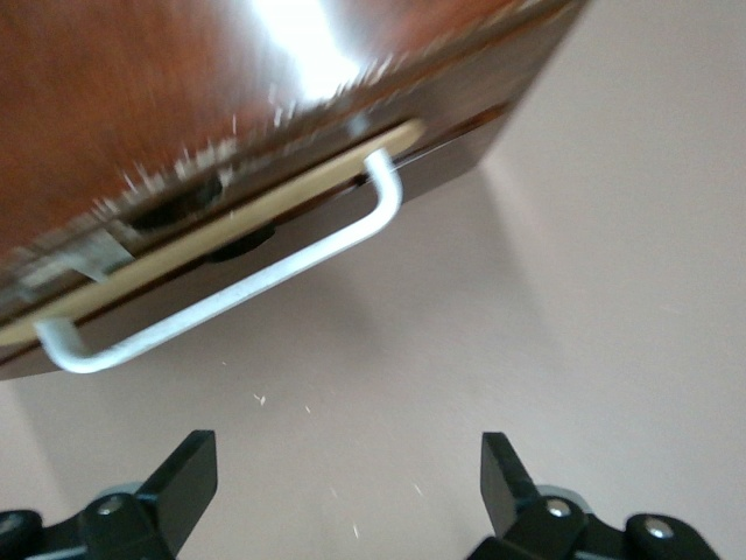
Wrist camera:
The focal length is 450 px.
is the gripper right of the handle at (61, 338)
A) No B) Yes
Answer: B
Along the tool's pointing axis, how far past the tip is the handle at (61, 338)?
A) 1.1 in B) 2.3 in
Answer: A
